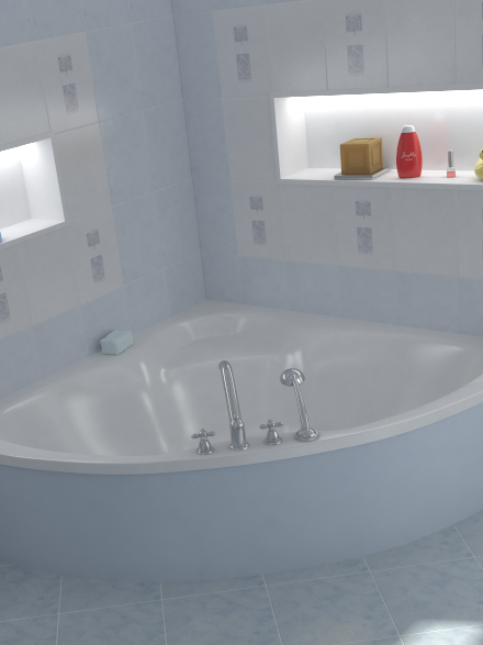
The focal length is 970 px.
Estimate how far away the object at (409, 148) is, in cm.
357.5
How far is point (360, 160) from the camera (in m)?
3.673
